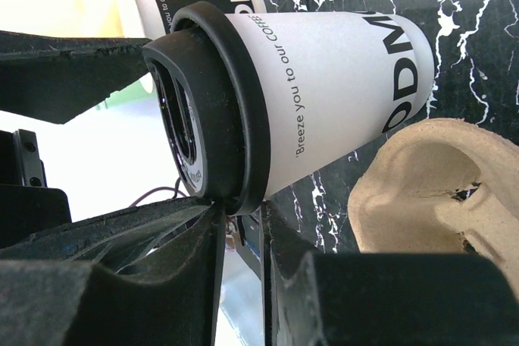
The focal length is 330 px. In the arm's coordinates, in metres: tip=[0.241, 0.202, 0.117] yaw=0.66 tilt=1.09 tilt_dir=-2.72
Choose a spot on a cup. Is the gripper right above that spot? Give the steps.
Cup: at (286, 86)
Where the gripper would land: (409, 142)
Gap right in the picture ≈ 0.006 m (as if seen from straight overhead; perspective puts the point's pixel left of the landing spot)
Gap up in the picture ≈ 0.057 m
Picture right, in the arm's axes = (cos(yaw), sin(yaw)) = (cos(0.66), sin(0.66)) = (0.790, 0.613)
Picture up, in the arm's axes = (-sin(yaw), cos(yaw)) = (-0.613, 0.790)
Move = gap right × picture right + gap up × picture up = 0.006 × (0.790, 0.613) + 0.057 × (-0.613, 0.790) = (-0.030, 0.049) m
Goal = tip + move = (0.241, 0.202) + (-0.030, 0.049) = (0.211, 0.251) m
Length of the move = √((-0.030)² + 0.049²) = 0.057 m
Lined up (within 0.02 m)? 0.057 ≥ 0.02, so no
